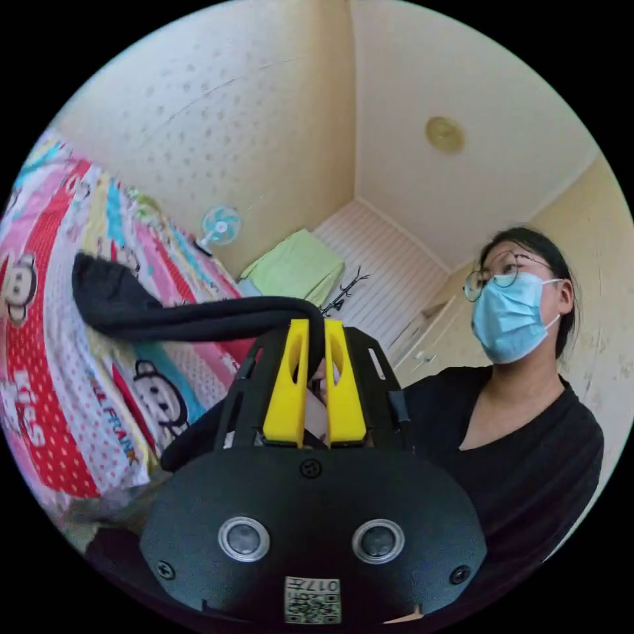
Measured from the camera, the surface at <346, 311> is 277.2 centimeters away.
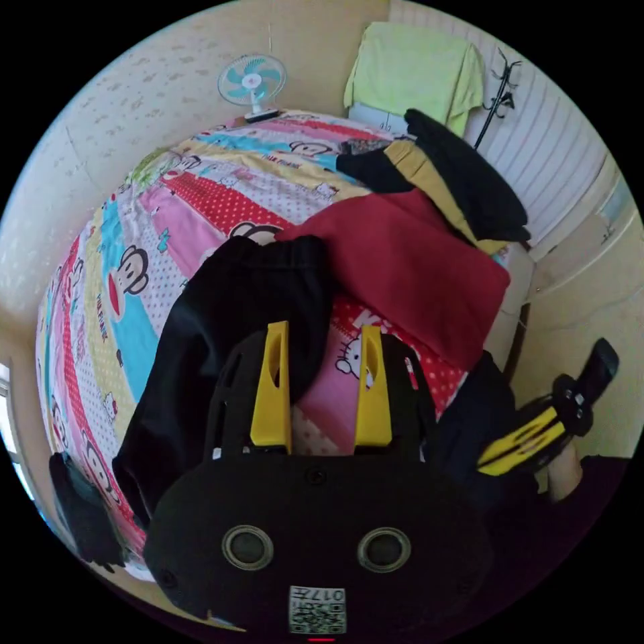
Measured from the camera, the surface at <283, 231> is 29.3 centimeters away.
